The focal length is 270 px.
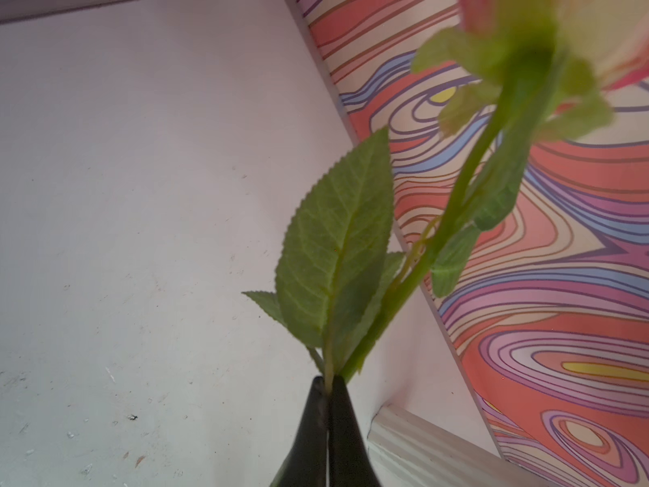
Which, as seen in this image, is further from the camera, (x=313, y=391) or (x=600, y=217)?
(x=600, y=217)

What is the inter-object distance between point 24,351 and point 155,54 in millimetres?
250

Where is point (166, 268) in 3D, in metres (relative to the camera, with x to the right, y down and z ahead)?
(-0.145, 0.022, 0.249)

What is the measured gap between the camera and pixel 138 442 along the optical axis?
231mm

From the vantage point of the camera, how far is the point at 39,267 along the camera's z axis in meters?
0.198

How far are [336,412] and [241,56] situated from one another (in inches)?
13.76

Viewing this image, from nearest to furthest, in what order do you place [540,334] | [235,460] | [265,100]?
[235,460], [265,100], [540,334]

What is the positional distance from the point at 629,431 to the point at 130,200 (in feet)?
2.676

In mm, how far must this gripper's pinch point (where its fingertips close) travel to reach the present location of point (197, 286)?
210

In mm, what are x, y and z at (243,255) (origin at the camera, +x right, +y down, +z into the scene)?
(-88, 12, 297)

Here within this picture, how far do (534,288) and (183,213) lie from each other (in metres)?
0.504

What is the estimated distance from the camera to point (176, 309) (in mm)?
253

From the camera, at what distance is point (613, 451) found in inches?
20.59

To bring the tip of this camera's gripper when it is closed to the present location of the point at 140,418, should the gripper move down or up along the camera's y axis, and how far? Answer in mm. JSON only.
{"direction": "down", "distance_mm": 90}

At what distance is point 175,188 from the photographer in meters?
0.257

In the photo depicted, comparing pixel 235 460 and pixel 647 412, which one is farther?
pixel 647 412

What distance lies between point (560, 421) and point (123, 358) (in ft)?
2.534

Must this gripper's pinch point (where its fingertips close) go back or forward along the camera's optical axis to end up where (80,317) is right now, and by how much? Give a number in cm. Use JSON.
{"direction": "forward", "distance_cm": 11.5}

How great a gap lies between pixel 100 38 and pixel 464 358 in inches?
29.84

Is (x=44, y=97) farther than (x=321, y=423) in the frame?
Yes

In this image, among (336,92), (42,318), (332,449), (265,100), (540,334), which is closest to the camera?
(332,449)

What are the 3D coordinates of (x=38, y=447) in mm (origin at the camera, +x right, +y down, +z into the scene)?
(-203, 135, 195)

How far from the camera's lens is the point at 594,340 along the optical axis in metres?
0.424

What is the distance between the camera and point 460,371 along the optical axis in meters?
0.609

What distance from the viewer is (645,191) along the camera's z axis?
29.0 centimetres

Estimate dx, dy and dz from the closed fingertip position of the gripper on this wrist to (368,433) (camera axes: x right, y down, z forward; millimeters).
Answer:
(65, 212, 308)

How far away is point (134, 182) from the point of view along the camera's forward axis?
23.7cm
